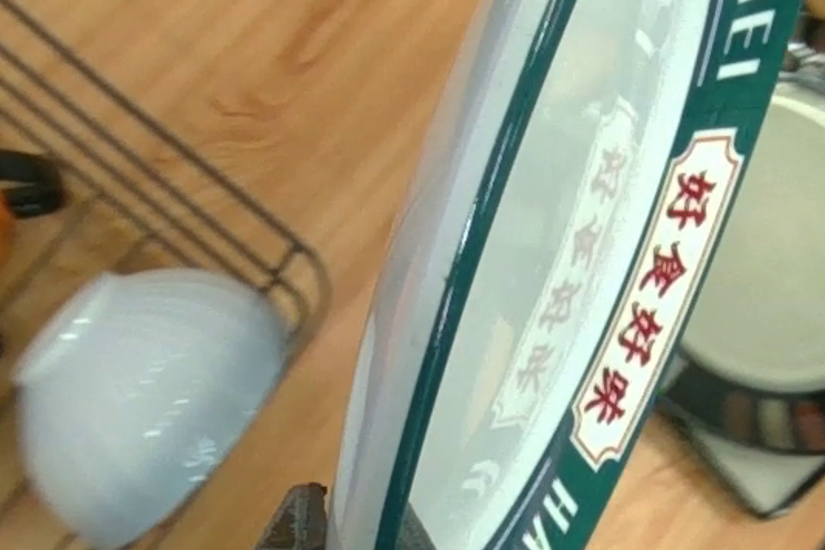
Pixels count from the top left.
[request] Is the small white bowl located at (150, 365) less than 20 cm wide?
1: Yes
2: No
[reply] 1
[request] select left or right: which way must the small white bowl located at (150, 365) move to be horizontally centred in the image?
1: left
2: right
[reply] 2
